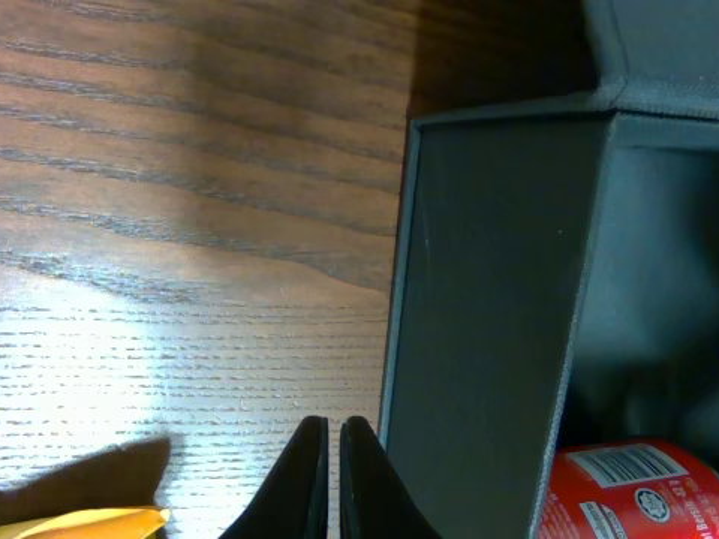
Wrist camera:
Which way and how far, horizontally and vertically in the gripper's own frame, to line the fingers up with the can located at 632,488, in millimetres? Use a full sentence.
The sideways and vertical offset from the gripper's axis to the can located at 632,488 is 96 mm right and 57 mm down.
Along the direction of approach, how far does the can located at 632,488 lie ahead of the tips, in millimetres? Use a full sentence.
Measured along the approach axis, the fingertips are short of the can located at 632,488 by 36 mm.
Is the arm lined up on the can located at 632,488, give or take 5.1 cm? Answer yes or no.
No
